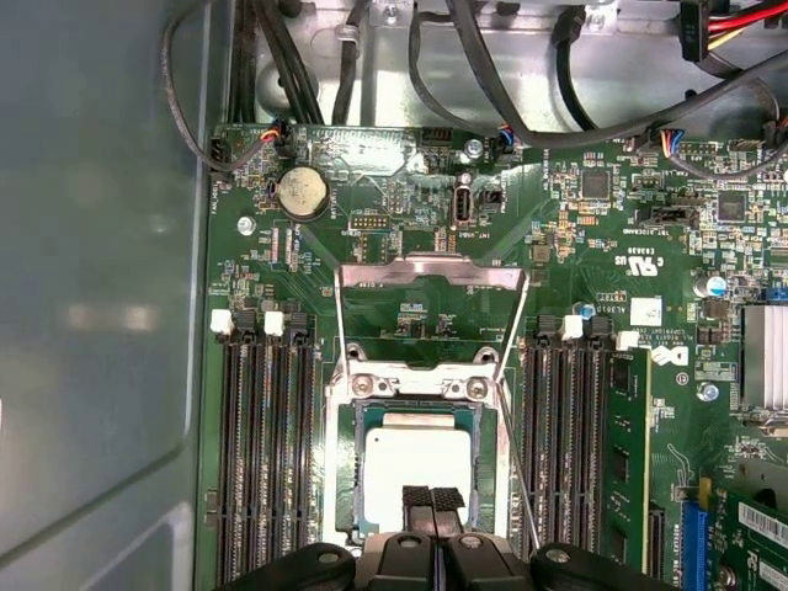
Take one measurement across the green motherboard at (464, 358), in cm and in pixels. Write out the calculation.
Actual size ~ 22.6 cm
Edges: (205, 358), (745, 358)
Size in pixels = 745 - 205 = 540 px
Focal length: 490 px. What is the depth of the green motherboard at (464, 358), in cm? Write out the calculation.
Depth = focal length * actual size / size in pixels = 490 * 22.6 / 540 = 20.5 cm
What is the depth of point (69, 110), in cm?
12.0
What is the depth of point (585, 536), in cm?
19.8
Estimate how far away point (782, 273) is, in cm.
20.4
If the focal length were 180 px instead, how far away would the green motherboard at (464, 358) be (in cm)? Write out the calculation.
Depth = focal length * actual size / size in pixels = 180 * 22.6 / 540 = 7.5 cm
